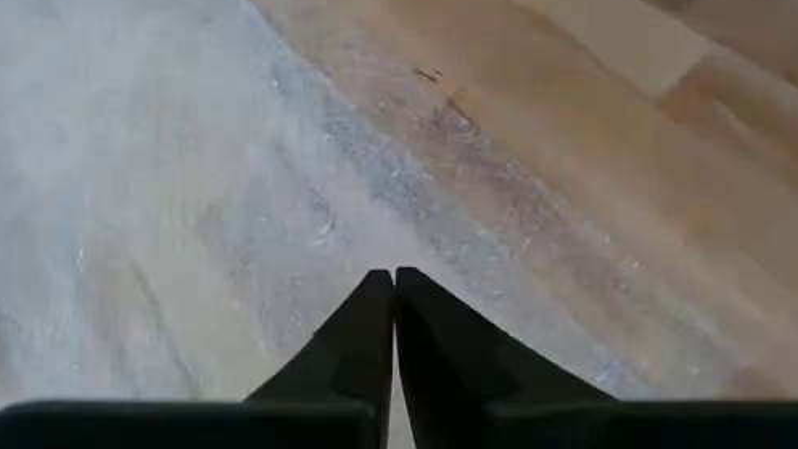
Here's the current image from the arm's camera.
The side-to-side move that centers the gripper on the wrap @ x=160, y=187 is 13 centimetres left.
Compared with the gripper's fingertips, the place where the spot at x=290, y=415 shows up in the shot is lower.
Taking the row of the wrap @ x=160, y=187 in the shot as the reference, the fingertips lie below it.
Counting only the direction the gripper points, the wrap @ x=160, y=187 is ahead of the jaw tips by 22 centimetres.
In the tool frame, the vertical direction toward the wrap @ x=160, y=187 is down.
